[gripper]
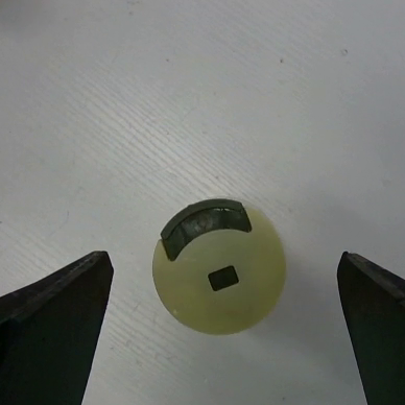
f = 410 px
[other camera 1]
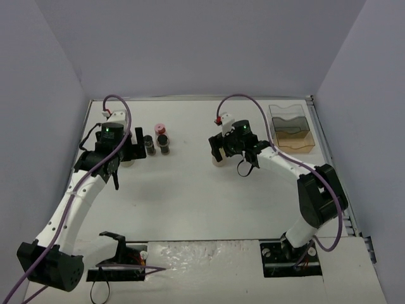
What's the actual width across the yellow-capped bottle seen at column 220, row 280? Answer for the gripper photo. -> 1.8 inches
